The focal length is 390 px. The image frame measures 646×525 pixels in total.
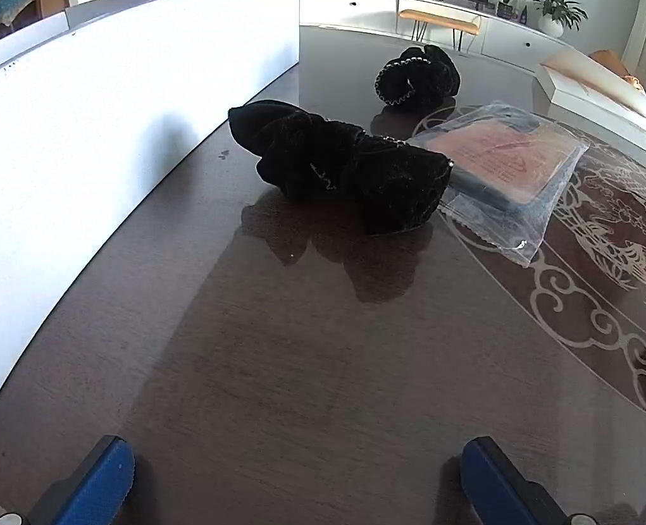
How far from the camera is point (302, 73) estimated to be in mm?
351

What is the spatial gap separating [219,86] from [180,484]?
0.237 m

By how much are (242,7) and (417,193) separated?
0.642ft

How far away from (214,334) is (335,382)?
48 mm

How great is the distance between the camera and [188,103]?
8.32 inches

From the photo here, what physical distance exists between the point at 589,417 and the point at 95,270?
0.734 ft

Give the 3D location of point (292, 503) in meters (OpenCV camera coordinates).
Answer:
(-0.008, 0.070, 0.098)

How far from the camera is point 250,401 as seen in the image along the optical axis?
0.121m

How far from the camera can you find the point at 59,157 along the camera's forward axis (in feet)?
0.414

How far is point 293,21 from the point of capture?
330mm

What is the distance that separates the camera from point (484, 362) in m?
0.137

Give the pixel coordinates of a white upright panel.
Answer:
[19,175]

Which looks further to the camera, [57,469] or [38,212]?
[38,212]

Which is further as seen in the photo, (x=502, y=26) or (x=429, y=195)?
(x=502, y=26)

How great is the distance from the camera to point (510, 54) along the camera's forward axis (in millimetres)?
2191

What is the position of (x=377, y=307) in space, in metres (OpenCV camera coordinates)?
(0.021, 0.017, 0.152)

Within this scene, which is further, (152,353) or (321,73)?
(321,73)

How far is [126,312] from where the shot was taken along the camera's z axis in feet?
0.472
